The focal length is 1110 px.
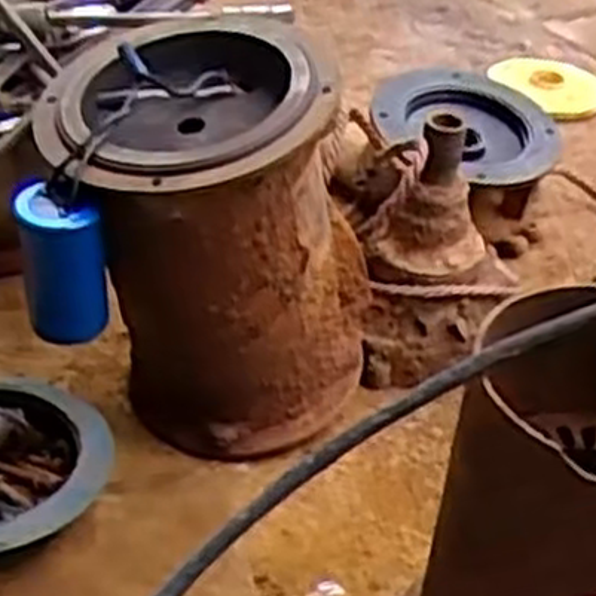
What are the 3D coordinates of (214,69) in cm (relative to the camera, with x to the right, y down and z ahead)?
(-4.2, -11.5, 58.6)

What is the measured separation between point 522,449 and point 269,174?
19.3cm

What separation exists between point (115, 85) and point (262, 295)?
12.5 centimetres

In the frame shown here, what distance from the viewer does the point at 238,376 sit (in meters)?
0.606

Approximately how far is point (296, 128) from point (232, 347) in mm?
130

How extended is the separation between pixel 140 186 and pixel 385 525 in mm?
229

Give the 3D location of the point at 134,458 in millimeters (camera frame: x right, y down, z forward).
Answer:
(-94, 92, 632)

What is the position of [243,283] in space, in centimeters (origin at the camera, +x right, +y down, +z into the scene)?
(-2.8, -0.7, 56.7)

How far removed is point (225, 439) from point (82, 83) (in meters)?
0.208

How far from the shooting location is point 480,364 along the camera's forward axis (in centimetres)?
41.6

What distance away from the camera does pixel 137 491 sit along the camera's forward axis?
60.9 cm

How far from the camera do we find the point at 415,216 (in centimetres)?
69.6

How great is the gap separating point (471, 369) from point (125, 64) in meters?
0.256

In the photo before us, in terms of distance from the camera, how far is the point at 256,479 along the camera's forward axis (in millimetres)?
632

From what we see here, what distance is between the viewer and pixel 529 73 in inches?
42.33

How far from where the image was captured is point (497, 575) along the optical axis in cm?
44.4

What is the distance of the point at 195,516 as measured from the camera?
58.8 cm

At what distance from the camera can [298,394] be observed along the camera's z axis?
63.2 cm
